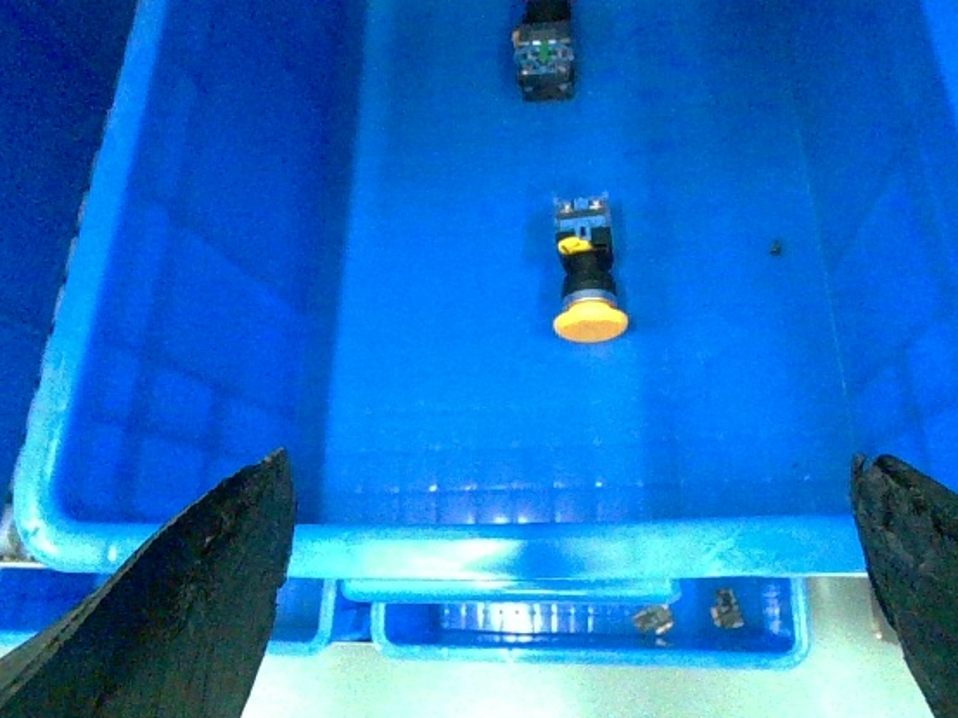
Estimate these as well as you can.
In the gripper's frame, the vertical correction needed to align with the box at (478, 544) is 85 mm down.
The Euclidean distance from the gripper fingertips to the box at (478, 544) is 109 mm.
